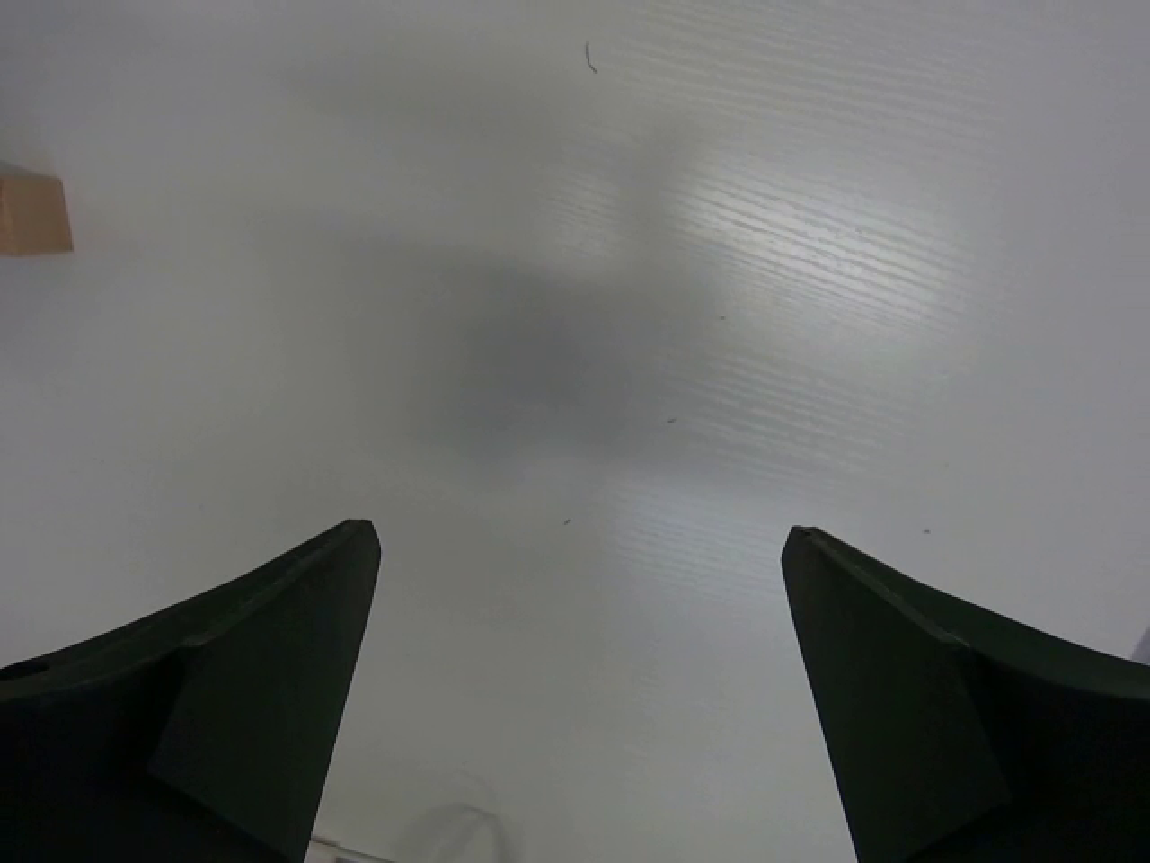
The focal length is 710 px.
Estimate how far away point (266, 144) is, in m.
0.282
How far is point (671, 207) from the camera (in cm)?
27.8
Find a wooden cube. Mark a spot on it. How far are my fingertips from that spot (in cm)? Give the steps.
Where the fingertips would meet: pixel (574, 543), depth ~ 14.9 cm
Wooden cube: pixel (33, 211), depth ~ 28.2 cm
Ahead = object depth - fingertip depth = 28.2 - 14.9 = 13.3 cm
Right of the fingertips ~ -22.1 cm
Down from the fingertips ~ -11.4 cm
Total distance = sqrt(ahead**2 + right**2 + down**2) = sqrt(13.3**2 + (-22.1)**2 + (-11.4)**2) = 28.2 cm
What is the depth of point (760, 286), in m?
0.285
